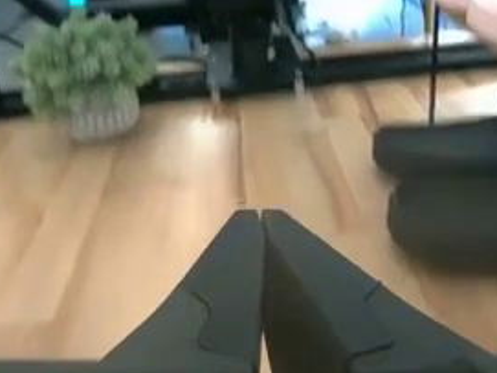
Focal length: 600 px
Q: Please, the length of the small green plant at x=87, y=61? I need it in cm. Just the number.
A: 14.3
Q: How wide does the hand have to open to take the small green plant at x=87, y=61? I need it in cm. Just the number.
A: 9.5
